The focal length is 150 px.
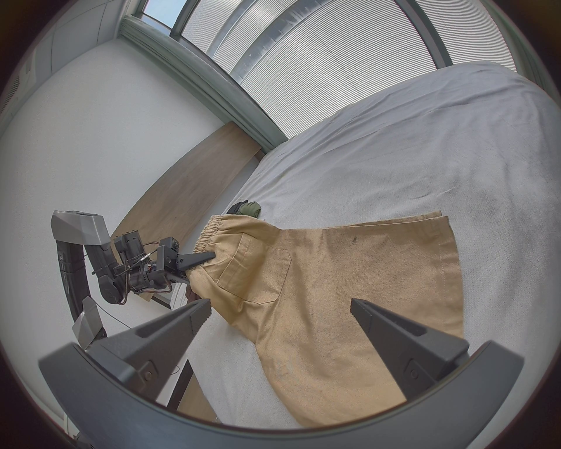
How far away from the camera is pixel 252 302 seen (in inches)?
10.27

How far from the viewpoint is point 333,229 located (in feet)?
0.860

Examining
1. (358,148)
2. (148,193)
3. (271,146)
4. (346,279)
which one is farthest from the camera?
(271,146)

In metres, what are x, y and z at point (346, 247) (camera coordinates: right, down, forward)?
(0.107, 0.036, 0.230)

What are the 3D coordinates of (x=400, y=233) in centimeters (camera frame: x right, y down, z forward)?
(16.1, 1.2, 17.1)

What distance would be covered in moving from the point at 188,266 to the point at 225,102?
1.395 meters

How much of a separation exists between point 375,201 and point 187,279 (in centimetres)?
37.7

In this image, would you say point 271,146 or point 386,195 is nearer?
point 386,195

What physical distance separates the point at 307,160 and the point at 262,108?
1.003 m

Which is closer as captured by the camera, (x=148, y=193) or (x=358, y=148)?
(x=358, y=148)

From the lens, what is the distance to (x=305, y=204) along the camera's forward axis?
388 mm

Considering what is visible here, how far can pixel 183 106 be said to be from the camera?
965 mm

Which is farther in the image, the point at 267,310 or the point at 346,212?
the point at 346,212

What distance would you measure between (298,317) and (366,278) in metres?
0.117

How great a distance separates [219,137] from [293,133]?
646 mm

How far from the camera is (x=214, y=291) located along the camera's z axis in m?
0.233

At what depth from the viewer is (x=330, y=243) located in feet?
0.831

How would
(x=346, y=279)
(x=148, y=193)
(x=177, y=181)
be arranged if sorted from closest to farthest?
(x=346, y=279), (x=148, y=193), (x=177, y=181)

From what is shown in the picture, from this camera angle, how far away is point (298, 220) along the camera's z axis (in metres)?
0.367

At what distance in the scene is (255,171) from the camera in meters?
1.163

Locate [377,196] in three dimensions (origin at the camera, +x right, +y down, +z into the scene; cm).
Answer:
(17.3, -5.0, 24.0)

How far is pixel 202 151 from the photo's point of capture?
1.006 meters

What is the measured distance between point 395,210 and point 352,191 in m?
0.111
